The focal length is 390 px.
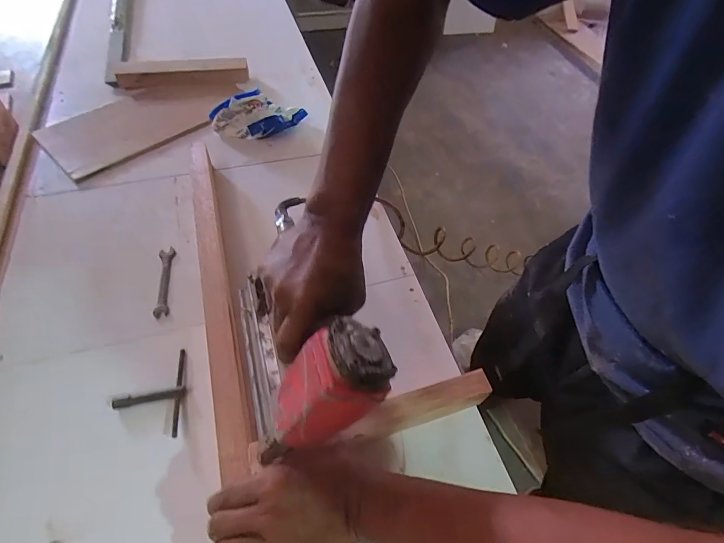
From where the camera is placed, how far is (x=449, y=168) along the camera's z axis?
193.0 centimetres

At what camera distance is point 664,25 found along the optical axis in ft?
0.67

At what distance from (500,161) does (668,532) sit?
1.96 metres

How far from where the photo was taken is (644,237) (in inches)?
10.24

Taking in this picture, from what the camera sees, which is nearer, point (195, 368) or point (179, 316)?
point (195, 368)

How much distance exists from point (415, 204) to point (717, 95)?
1.64 metres

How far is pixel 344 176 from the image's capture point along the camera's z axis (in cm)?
34.8

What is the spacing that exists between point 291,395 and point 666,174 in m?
0.29

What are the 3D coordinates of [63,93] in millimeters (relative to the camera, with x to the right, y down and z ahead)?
(-649, -387, 838)

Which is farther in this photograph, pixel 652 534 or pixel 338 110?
pixel 338 110

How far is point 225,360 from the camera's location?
16.70 inches

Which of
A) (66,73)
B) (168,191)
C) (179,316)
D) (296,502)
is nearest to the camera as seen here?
(296,502)

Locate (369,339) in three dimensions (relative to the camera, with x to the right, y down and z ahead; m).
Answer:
(0.005, 0.053, 0.298)

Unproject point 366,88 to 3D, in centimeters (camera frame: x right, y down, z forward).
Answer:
(0.4, -16.4, 34.7)

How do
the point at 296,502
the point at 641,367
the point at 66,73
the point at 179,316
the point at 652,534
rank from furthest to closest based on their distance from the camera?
the point at 66,73 → the point at 179,316 → the point at 641,367 → the point at 296,502 → the point at 652,534

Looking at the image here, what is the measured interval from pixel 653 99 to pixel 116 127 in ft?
2.75

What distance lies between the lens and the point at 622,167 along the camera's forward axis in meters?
0.26

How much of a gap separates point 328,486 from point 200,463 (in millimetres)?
165

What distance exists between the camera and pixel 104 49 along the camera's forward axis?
90.2cm

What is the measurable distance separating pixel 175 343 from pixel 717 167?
0.53 m

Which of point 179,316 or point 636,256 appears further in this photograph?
point 179,316

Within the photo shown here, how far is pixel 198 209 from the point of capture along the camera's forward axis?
21.94 inches

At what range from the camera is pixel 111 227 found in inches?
25.34
